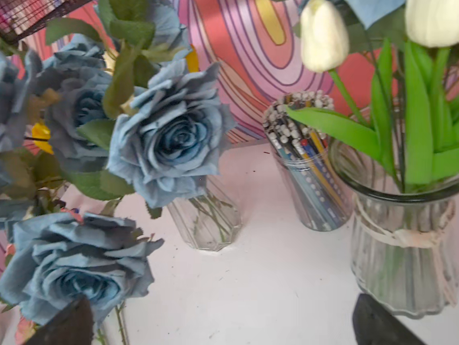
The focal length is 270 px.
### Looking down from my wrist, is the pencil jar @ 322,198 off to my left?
No.

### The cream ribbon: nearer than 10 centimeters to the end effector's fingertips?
No.

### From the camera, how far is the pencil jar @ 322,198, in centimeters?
Somewhere near 36.5 centimeters.

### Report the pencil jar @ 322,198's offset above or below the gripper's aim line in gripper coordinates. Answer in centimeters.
You'd move 12.3 centimeters down.

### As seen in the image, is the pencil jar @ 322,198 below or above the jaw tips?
The pencil jar @ 322,198 appears above the jaw tips in the image.

